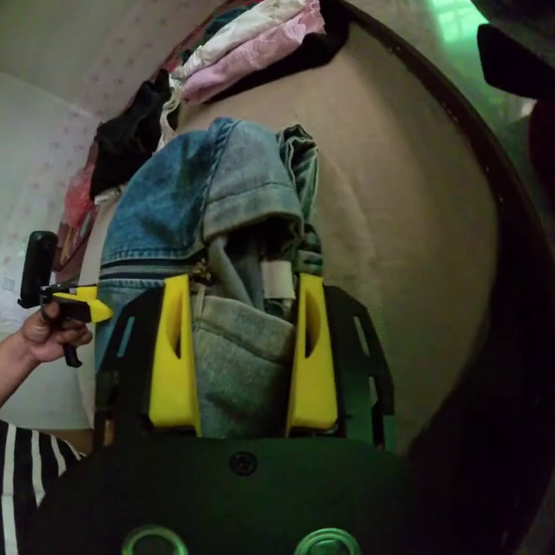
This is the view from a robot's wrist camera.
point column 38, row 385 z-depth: 124 centimetres.
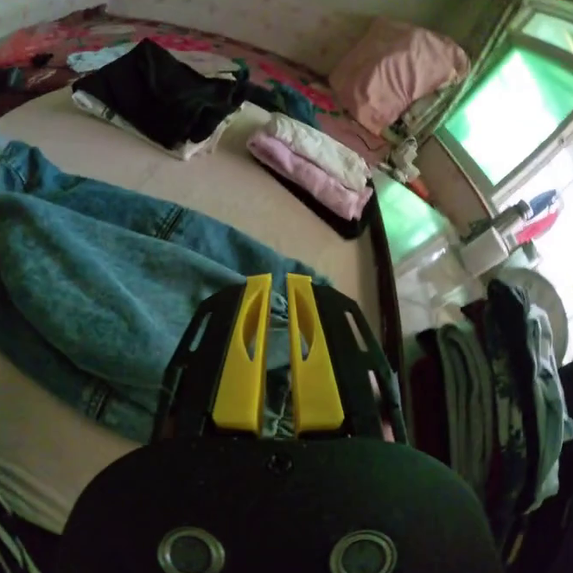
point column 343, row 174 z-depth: 56 centimetres.
